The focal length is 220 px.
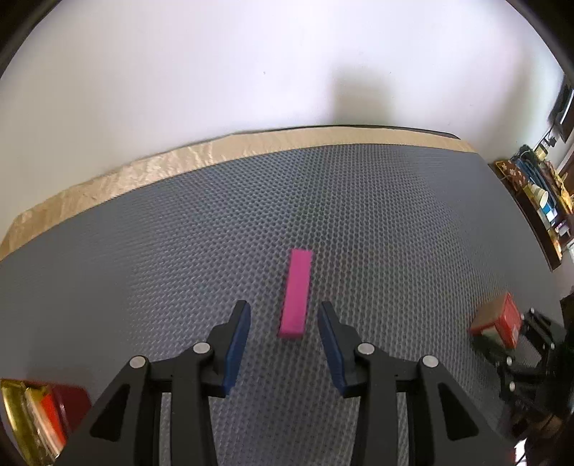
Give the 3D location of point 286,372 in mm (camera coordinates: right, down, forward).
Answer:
(2, 89, 137)

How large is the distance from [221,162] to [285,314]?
7.29 inches

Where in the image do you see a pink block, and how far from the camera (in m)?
(296,294), 0.151 m

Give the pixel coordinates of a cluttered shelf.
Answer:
(537,193)

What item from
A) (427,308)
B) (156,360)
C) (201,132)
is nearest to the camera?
(156,360)

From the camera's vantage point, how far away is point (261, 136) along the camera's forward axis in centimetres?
26.0

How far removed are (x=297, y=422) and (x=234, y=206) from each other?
0.627 ft

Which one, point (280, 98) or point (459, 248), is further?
point (280, 98)

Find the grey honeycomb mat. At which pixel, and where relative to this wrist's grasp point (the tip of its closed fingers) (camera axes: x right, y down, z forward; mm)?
(179, 251), offset (-91, -30, 49)

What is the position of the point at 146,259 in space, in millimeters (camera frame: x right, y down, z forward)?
(-126, 12, 173)

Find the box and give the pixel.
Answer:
[497, 323]

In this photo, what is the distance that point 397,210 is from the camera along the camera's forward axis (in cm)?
21.0

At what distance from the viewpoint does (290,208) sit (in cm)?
20.4

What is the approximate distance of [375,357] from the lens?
0.07 meters

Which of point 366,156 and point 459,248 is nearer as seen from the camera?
point 459,248

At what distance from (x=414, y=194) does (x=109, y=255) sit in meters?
0.34

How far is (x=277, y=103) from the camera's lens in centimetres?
24.8

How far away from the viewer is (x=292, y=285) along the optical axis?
0.508 feet

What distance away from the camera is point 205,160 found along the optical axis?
9.30 inches

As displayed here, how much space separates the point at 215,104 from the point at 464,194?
1.203 ft

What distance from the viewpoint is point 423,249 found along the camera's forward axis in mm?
189
